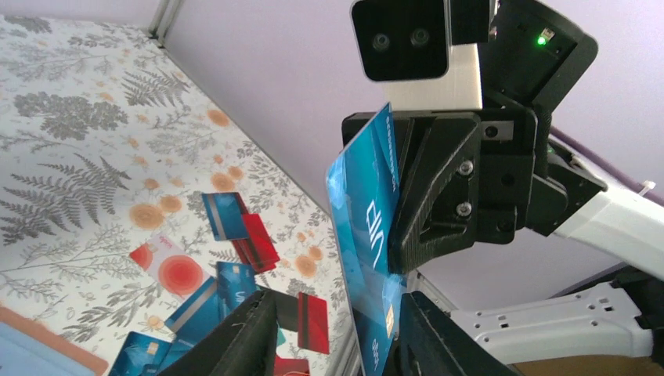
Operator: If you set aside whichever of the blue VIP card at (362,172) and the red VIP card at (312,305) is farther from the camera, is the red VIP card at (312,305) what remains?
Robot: no
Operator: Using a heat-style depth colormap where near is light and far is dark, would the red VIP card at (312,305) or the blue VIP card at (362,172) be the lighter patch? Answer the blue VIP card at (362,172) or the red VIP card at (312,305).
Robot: the blue VIP card
